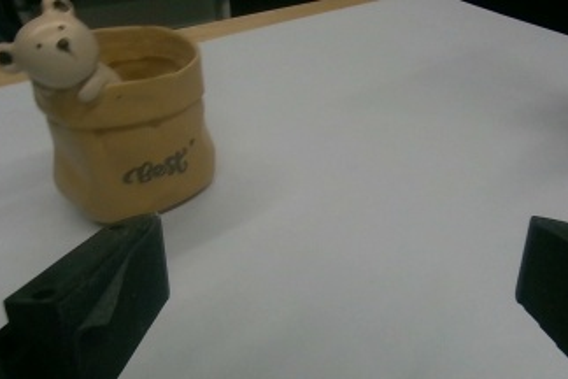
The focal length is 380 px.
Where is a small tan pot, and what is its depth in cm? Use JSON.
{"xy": [134, 162], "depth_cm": 18.0}
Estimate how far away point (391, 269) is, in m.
0.196
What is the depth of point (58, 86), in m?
0.145
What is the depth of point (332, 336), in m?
0.167
